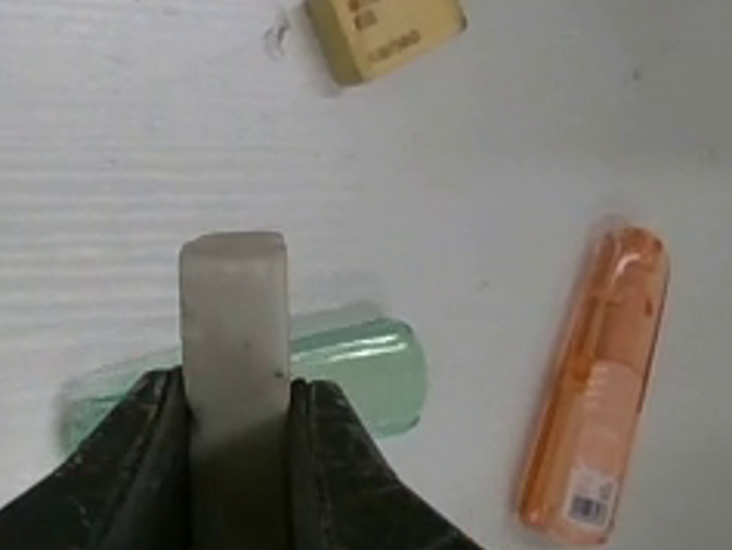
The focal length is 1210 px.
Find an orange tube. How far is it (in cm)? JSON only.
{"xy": [579, 452], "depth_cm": 31.1}
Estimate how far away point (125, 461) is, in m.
0.111
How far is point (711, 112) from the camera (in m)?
0.343
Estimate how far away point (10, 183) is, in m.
0.252
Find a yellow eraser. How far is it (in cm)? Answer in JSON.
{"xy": [393, 13], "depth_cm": 27.8}
